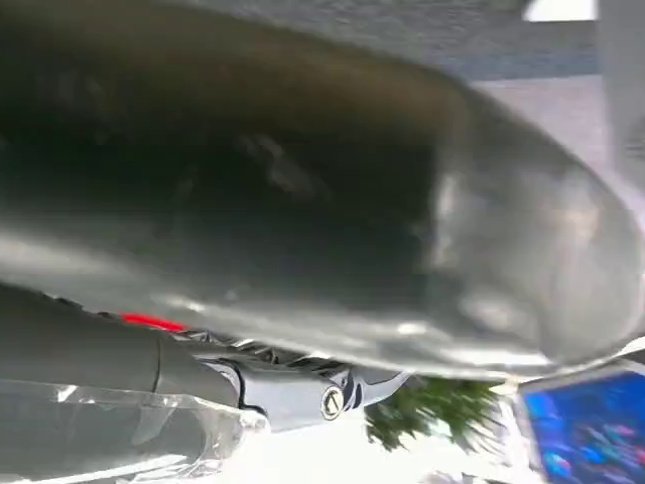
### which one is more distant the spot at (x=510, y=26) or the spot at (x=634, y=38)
The spot at (x=510, y=26).

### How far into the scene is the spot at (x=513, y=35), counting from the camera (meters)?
1.24 m.

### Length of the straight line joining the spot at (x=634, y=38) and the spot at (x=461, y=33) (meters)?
0.45 m.

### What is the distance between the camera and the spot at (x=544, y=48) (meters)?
1.31 m.

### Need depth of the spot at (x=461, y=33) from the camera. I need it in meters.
1.21 m.

